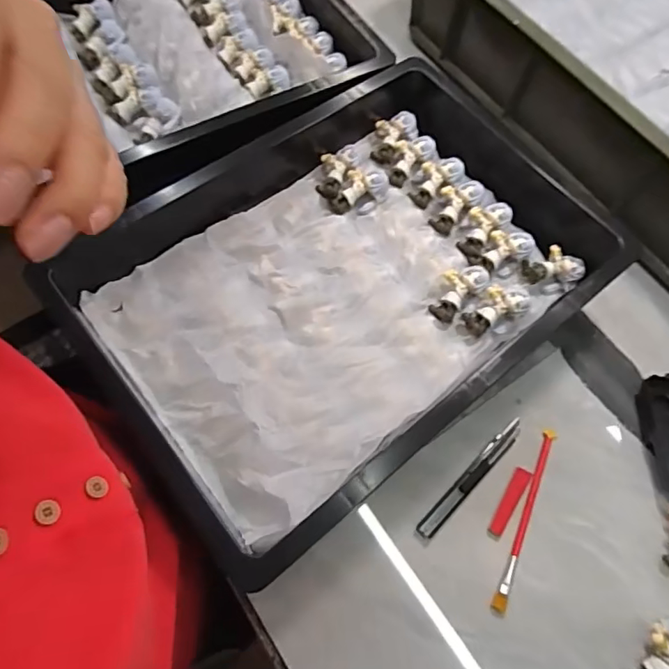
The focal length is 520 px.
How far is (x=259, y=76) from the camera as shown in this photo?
0.612 m

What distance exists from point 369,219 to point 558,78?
0.845 ft

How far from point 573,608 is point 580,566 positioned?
3.4 cm

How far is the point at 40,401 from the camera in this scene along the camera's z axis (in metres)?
0.279

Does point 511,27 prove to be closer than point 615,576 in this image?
No

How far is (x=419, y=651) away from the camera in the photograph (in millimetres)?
396

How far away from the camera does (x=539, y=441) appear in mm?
480

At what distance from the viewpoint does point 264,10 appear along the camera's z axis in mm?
674

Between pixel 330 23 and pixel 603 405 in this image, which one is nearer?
pixel 603 405

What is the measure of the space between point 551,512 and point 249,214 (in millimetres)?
401

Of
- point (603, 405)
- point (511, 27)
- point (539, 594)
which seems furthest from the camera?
point (511, 27)

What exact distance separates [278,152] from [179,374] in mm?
255

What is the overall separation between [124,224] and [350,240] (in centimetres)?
21.2

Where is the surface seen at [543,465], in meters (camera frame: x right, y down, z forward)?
(0.191, 0.119, 0.473)

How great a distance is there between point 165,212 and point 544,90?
1.430 feet

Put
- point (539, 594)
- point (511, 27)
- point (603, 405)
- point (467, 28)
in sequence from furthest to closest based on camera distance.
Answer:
point (467, 28) > point (511, 27) > point (603, 405) > point (539, 594)

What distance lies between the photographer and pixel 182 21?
0.644 meters

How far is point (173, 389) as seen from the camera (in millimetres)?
441

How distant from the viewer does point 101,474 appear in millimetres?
283

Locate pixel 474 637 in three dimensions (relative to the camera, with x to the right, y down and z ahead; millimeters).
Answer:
(111, 240, 412)

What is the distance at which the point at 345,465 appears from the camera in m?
0.409

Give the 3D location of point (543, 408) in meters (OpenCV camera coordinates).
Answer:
(0.198, 0.071, 0.493)
